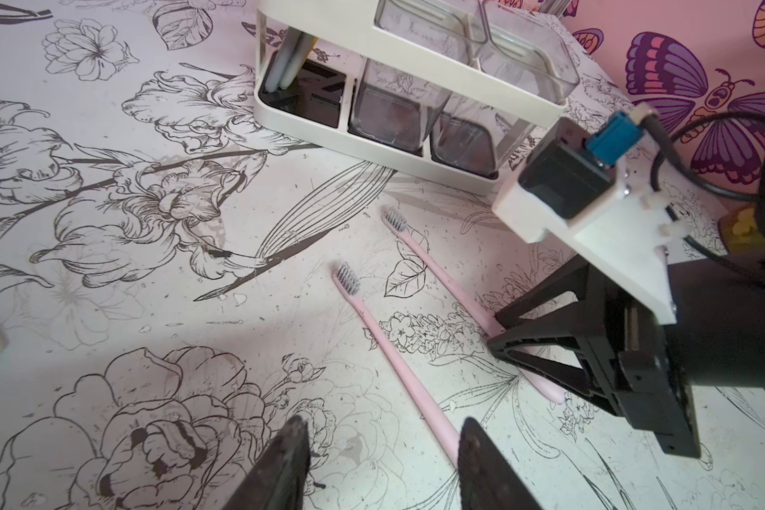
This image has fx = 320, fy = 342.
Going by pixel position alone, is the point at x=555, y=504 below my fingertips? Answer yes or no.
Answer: Yes
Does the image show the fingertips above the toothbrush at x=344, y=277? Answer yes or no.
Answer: No
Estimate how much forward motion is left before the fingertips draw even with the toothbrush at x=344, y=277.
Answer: 4.6in
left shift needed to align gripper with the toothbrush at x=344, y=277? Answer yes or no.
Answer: Yes
